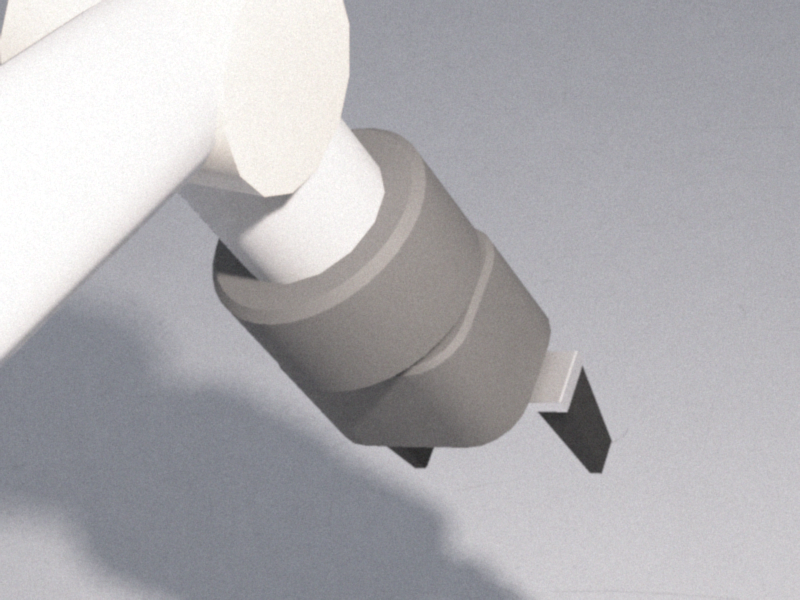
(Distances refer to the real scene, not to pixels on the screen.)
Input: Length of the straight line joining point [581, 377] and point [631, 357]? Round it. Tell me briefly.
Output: approx 0.50 m
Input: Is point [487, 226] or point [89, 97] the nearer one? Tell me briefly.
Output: Point [89, 97], it seems.
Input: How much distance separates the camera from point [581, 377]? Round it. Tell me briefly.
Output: 0.56 m.
